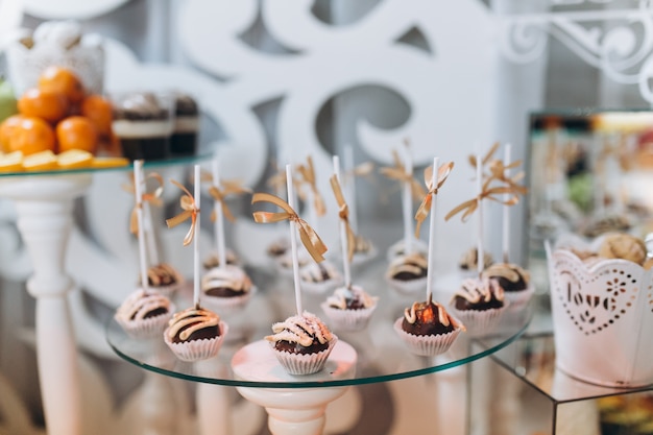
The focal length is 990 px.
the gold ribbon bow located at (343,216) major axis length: 7.0 centimeters
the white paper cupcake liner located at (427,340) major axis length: 4.7 centimeters
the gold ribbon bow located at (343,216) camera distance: 82.9 centimeters
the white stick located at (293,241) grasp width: 0.5 centimeters
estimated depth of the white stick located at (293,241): 75.0 centimeters
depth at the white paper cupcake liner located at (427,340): 77.3 centimeters
